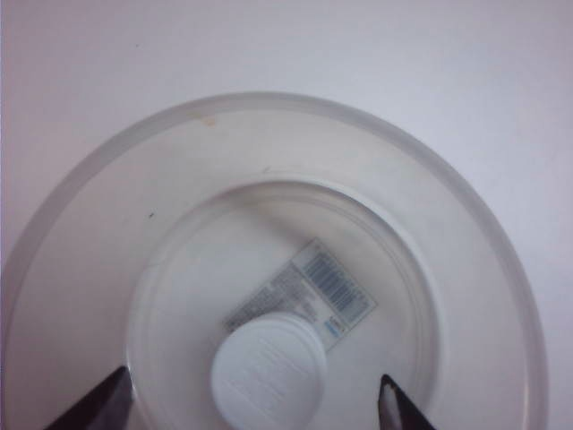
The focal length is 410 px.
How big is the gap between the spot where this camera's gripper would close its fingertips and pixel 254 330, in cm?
2.1

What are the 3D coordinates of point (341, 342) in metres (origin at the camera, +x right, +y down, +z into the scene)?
(0.022, 0.056, 0.176)

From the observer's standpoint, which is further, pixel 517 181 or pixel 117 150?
pixel 117 150

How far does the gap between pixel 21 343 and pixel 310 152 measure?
0.16 metres

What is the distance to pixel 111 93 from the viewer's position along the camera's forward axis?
0.692 ft

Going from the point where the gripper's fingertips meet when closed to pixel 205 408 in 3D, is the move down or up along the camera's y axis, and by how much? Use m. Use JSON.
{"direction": "down", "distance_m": 0.047}

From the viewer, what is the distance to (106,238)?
0.644 feet

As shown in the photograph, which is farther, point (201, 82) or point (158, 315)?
point (201, 82)

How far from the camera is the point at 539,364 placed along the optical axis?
0.552ft

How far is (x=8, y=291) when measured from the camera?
0.20m

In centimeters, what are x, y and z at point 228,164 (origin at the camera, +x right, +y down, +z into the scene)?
(-3.1, -2.4, 19.7)

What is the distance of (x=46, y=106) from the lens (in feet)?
0.70

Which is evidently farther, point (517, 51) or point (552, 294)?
point (517, 51)

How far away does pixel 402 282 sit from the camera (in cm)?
17.9

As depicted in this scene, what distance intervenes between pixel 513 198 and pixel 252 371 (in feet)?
0.46

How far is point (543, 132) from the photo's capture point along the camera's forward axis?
186 mm

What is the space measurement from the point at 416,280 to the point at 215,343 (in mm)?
93

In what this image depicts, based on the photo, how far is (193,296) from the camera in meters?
0.19

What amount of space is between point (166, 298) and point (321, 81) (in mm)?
128

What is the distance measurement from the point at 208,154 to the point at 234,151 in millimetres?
13

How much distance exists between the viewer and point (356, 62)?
20.1 centimetres

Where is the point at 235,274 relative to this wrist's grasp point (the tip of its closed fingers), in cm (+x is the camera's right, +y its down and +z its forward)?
(-1.7, -0.9, 9.1)

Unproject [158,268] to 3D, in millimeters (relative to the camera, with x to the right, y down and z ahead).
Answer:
(-62, 25, 191)

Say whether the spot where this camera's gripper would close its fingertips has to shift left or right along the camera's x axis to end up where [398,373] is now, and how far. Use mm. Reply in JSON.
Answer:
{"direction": "right", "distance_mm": 54}

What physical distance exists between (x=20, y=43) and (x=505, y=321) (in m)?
0.28
